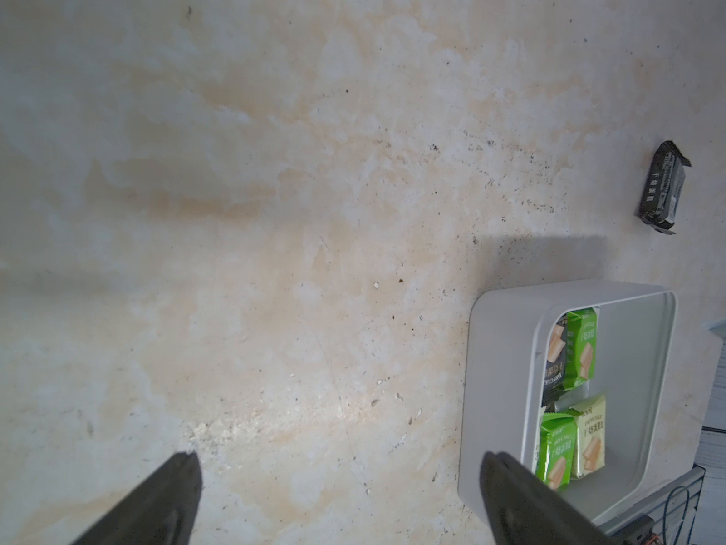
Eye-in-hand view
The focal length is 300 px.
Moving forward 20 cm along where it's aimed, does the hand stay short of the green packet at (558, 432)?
No.
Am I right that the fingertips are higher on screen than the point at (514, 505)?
Yes.
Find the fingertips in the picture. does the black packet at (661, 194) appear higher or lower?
In the picture, the black packet at (661, 194) appears higher than the fingertips.
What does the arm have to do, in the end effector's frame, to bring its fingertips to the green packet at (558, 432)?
Move 19.6 cm right, 13.5 cm down and 11.1 cm forward.
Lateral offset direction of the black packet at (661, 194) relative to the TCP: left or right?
It's right for the black packet at (661, 194).
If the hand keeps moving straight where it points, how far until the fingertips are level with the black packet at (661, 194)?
24.8 cm more.
